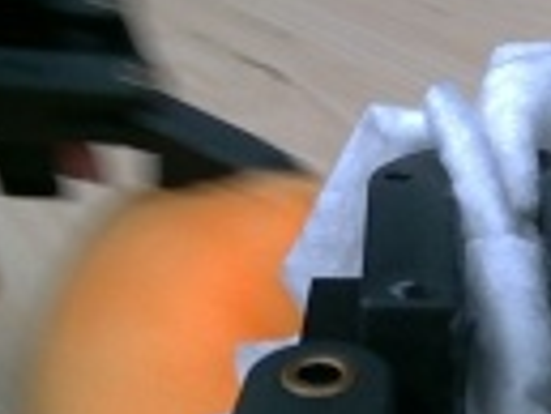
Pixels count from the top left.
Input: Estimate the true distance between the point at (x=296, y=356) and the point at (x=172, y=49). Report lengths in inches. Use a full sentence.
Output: The segment joining the point at (x=296, y=356) and the point at (x=172, y=49) has a length of 17.7 in.
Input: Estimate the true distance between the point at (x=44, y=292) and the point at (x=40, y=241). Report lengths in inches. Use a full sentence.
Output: The segment joining the point at (x=44, y=292) and the point at (x=40, y=241) has a length of 1.3 in.
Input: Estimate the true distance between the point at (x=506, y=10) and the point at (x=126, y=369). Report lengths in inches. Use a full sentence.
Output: The segment joining the point at (x=506, y=10) and the point at (x=126, y=369) has a length of 13.2 in.
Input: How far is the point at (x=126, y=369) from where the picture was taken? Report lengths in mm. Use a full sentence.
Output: Along the camera's viewing axis, the point at (x=126, y=369) is 145 mm out.
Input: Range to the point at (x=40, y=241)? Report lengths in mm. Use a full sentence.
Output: Measured from the camera, the point at (x=40, y=241) is 412 mm away.
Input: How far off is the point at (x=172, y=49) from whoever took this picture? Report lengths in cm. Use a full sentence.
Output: Along the camera's viewing axis, the point at (x=172, y=49) is 50.6 cm out.
